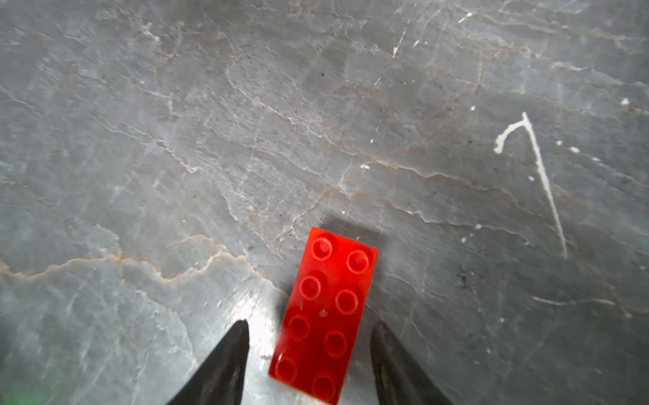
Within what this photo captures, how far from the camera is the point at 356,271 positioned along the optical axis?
9.5 centimetres

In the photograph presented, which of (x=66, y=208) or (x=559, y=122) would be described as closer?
(x=559, y=122)

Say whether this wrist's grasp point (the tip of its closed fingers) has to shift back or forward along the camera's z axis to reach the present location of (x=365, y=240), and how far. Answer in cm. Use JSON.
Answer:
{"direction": "forward", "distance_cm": 2.5}

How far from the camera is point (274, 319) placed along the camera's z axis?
0.12 metres

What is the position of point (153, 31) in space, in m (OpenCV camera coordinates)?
(-0.112, -0.113, 0.160)

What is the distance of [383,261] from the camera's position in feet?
0.38

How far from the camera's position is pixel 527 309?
0.10 m

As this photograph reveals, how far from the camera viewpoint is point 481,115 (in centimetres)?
12.1

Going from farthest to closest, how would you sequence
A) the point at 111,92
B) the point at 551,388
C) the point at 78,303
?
the point at 111,92 > the point at 78,303 > the point at 551,388

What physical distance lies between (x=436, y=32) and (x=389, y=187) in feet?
0.30

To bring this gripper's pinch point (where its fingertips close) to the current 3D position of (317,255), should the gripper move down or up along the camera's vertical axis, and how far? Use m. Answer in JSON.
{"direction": "up", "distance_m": 0.029}

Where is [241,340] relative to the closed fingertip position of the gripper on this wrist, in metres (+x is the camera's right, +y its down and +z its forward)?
(-0.025, -0.003, -0.010)

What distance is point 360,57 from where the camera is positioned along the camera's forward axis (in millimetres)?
136

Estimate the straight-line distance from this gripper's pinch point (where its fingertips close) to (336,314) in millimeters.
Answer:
13

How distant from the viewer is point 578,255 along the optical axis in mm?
105

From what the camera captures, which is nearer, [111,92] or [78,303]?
[78,303]

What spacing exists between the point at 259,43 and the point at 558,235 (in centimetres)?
19.2

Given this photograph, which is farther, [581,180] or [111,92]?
[111,92]

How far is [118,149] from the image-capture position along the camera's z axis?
0.15m

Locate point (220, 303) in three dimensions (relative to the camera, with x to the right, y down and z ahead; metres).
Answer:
(-0.049, 0.052, 0.124)

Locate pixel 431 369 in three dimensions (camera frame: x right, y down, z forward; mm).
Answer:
(55, 72, 105)

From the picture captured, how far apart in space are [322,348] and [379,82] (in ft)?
0.43

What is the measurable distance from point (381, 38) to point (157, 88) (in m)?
0.15

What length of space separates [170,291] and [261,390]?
71 millimetres

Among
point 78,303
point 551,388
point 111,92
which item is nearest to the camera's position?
point 551,388

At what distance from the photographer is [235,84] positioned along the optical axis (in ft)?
0.47

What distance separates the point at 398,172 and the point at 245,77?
0.358 feet
